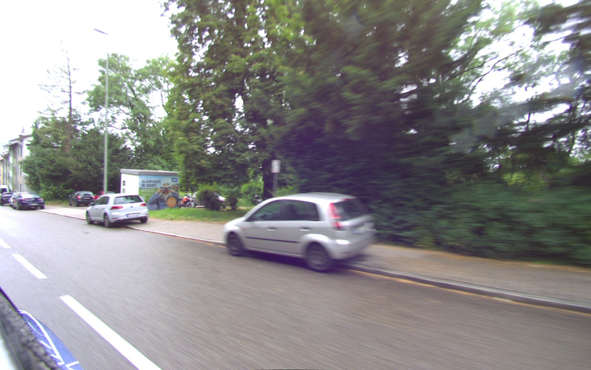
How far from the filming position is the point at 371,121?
305 inches

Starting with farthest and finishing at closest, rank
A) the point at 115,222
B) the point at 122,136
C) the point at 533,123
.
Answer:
the point at 122,136
the point at 115,222
the point at 533,123

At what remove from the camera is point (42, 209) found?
28.0 metres

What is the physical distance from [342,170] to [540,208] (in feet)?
14.7

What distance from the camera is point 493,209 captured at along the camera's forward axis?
253 inches

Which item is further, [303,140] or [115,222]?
[115,222]

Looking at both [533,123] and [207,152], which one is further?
[207,152]

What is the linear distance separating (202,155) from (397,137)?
1079cm

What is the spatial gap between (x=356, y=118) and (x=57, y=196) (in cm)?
3851

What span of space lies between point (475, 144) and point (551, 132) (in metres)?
1.36

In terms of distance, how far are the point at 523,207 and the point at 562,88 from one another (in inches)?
92.2

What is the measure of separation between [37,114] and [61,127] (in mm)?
2701

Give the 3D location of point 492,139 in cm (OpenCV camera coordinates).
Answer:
(468, -100, 713)

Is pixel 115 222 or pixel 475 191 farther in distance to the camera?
pixel 115 222

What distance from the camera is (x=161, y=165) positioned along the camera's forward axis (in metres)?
41.3

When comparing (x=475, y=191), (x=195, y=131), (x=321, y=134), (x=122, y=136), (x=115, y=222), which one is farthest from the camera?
(x=122, y=136)

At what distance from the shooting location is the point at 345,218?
19.2 feet

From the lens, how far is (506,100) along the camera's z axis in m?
6.97

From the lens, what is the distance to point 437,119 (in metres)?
7.14

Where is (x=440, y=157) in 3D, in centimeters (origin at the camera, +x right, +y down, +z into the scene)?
(344, -59, 708)

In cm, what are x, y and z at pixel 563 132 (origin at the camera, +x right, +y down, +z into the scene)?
(547, -100, 617)

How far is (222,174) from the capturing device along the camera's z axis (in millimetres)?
16430

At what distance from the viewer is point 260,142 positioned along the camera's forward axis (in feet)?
54.3
